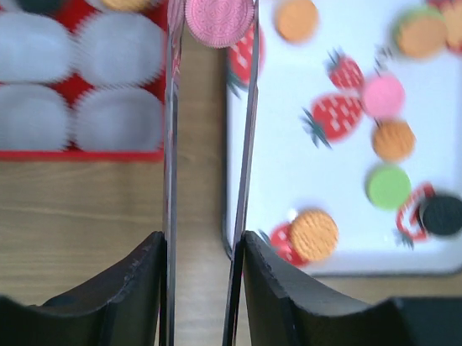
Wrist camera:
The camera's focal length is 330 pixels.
If the orange round cookie at pixel (313, 231) were pushed sideways toward the image's middle, would it go left or right?
A) right
B) left
Answer: B)
If the image were flipped top-to-bottom, would the orange round cookie at pixel (313, 231) lie to the right or left of the green cookie at pixel (387, 185)?
A) left
B) right
Answer: A)
Which side of the frame should the arm head for if it wants to touch the green cookie at pixel (387, 185): right or left?
A) left
B) right
Answer: B)
